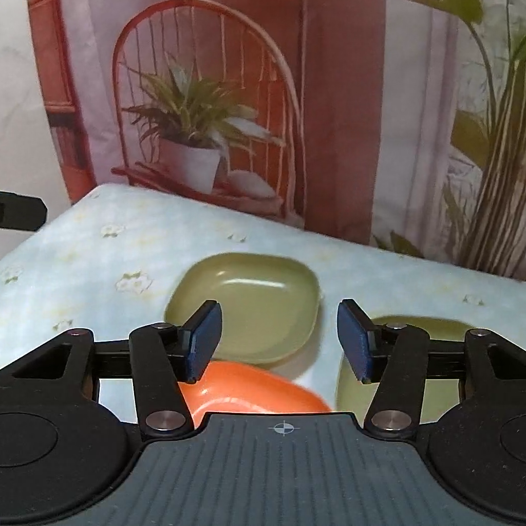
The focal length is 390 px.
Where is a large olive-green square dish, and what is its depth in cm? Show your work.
Location: (254, 314)
Edge pixels: (171, 296), (317, 318)
Apparent size = √((317 - 171)² + (318 - 296)²) = 148 px
Actual size ≈ 15.1 cm
Depth = focal length × actual size / apparent size = 390 × 15.1 / 148 = 39.8 cm
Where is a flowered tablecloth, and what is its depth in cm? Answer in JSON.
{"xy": [92, 270], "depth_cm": 46.6}
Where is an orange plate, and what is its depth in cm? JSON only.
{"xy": [246, 391], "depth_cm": 30.1}
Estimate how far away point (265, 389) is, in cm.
29.6
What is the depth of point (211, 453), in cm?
5.0
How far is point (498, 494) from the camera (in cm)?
3.6
